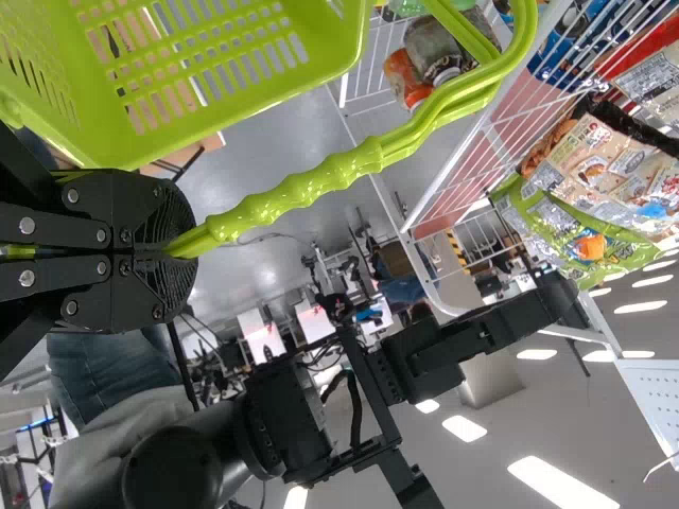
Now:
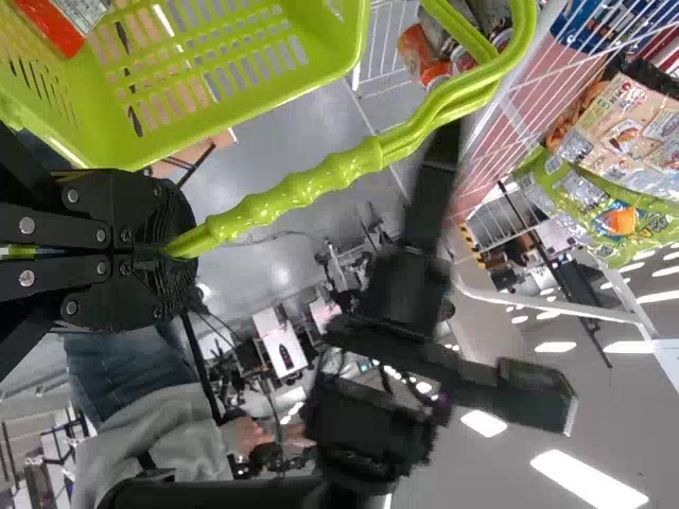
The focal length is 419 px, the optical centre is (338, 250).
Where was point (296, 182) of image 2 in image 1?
moved
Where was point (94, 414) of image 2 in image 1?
[78, 416]
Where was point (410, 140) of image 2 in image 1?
moved
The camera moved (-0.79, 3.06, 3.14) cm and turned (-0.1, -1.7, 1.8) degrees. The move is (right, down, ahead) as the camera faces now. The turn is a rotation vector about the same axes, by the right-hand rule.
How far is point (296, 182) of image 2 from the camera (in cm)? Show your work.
Same point in image 1: it moved, so can't triangulate
Depth by eye ≈ 17.9 cm
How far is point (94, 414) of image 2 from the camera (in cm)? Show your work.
Same point in image 1: (78, 416)
Lens distortion: small
Corrected for the turn = (78, 416) rotated by (0.1, 1.7, -1.8) degrees = (100, 420)
Shift in x = 100 - 94 = 6 px, too small to triangulate
Depth by eye ≈ 98.1 cm
